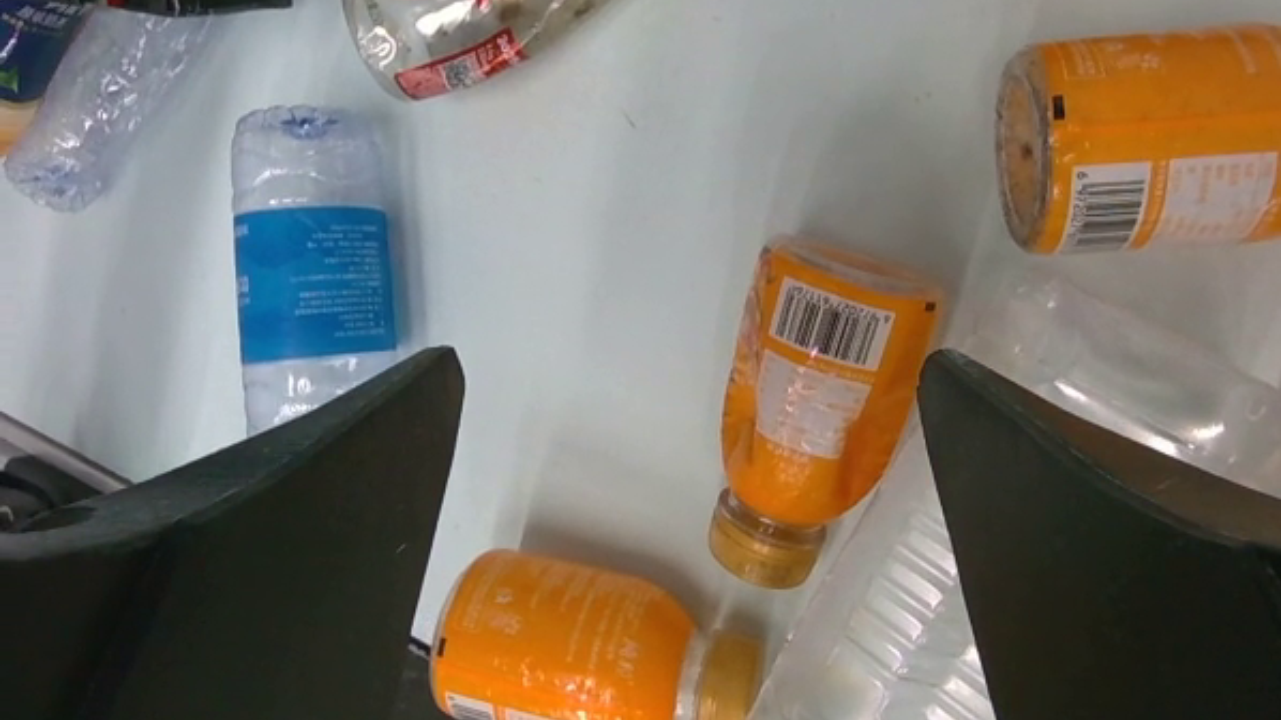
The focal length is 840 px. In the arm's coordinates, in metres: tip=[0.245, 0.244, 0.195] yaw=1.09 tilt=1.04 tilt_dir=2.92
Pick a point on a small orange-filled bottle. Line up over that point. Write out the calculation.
Small orange-filled bottle: at (583, 661)
Spot straight below the gripper: (851, 357)
Offset right in the image ~ -0.098 m
Offset up in the image ~ -0.105 m
Image right, in the arm's axes = (cos(yaw), sin(yaw)) = (cos(1.09), sin(1.09)) = (0.462, 0.887)
Image up, in the arm's axes = (-sin(yaw), cos(yaw)) = (-0.887, 0.462)
Move = offset right * image right + offset up * image up = -0.098 * (0.462, 0.887) + (-0.105) * (-0.887, 0.462) = (0.048, -0.135) m
New position = tip + move = (0.245, 0.244) + (0.048, -0.135) = (0.293, 0.109) m
Distance to move = sqrt(0.048**2 + (-0.135)**2) = 0.143 m
Already lined up (within 0.02 m)? 0.143 >= 0.02, so no
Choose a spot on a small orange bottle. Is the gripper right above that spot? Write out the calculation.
Small orange bottle: at (1226, 136)
Spot straight below the gripper: (851, 357)
Offset right in the image ~ 0.101 m
Offset up in the image ~ 0.056 m
Image right, in the arm's axes = (cos(yaw), sin(yaw)) = (cos(1.09), sin(1.09)) = (0.462, 0.887)
Image up, in the arm's axes = (-sin(yaw), cos(yaw)) = (-0.887, 0.462)
Move = offset right * image right + offset up * image up = 0.101 * (0.462, 0.887) + 0.056 * (-0.887, 0.462) = (-0.003, 0.115) m
New position = tip + move = (0.245, 0.244) + (-0.003, 0.115) = (0.242, 0.359) m
Distance to move = sqrt((-0.003)**2 + 0.115**2) = 0.115 m
Lined up (within 0.02 m)? 0.115 >= 0.02, so no
